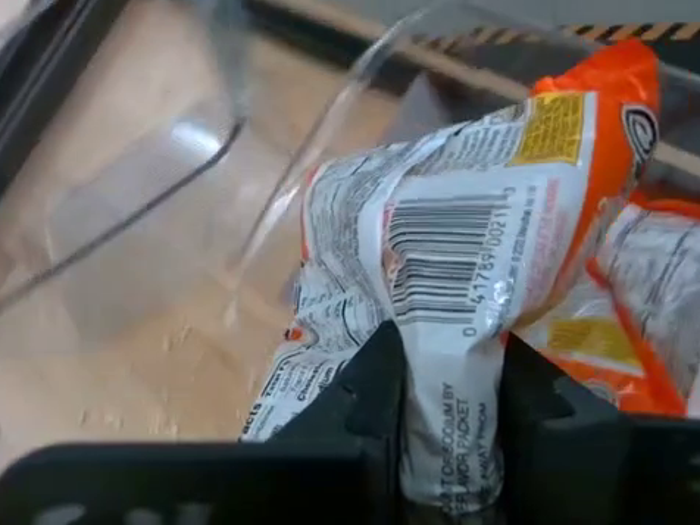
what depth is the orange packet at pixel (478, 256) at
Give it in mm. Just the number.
84
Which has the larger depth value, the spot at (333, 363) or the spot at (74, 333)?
spot at (74, 333)
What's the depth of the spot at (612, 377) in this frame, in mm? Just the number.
153
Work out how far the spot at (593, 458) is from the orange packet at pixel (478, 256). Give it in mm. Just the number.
43
